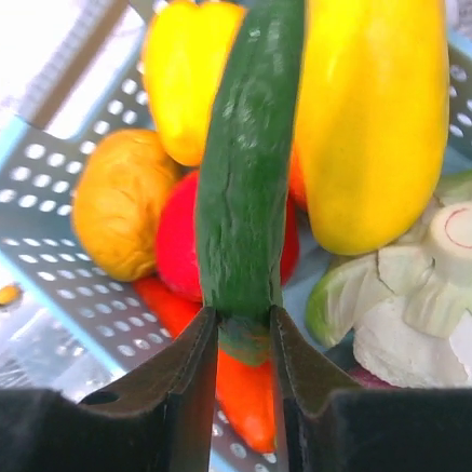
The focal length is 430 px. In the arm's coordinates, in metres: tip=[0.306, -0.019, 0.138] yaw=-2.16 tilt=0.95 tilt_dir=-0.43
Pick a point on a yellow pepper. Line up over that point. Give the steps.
Yellow pepper: pixel (189, 38)
Where the gripper would land: (245, 317)
Offset right in the image ≈ -0.039 m
Offset up in the image ≈ 0.133 m
Image right, in the arm's axes = (cos(yaw), sin(yaw)) = (cos(-2.16), sin(-2.16)) = (-0.556, -0.831)
Image up, in the arm's axes = (-sin(yaw), cos(yaw)) = (0.831, -0.556)
Move = offset right * image right + offset up * image up = -0.039 * (-0.556, -0.831) + 0.133 * (0.831, -0.556) = (0.132, -0.042) m
Target = tip + move = (0.306, -0.019) + (0.132, -0.042) = (0.438, -0.061) m
Distance to move = sqrt(0.132^2 + (-0.042)^2) = 0.139 m
Lined up before the move (within 0.02 m)? 0.139 >= 0.02, so no
